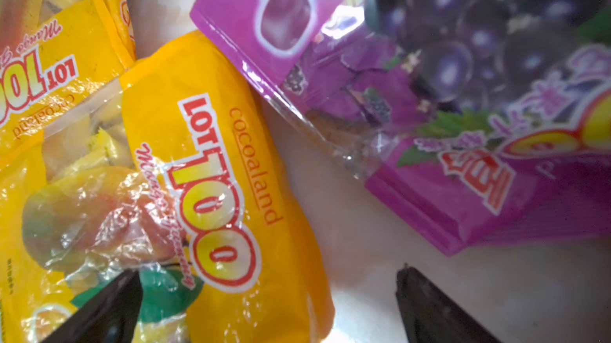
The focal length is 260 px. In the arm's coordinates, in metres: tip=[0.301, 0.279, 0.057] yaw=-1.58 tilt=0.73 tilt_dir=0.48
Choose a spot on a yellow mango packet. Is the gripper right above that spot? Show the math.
Yellow mango packet: at (150, 186)
Spot straight below the gripper: (264, 284)
Error right in the image: about -0.047 m
Error up in the image: about 0.033 m
Image right, in the arm's axes = (cos(yaw), sin(yaw)) = (cos(-1.58), sin(-1.58)) = (-0.009, -1.000)
Image up, in the arm's axes = (-sin(yaw), cos(yaw)) = (1.000, -0.009)
Move = error right * image right + error up * image up = -0.047 * (-0.009, -1.000) + 0.033 * (1.000, -0.009) = (0.033, 0.047) m
Target = tip + move = (0.301, 0.279) + (0.033, 0.047) = (0.334, 0.326) m
Distance to move = sqrt(0.033^2 + 0.047^2) = 0.057 m
Lined up (within 0.02 m)? 0.057 >= 0.02, so no
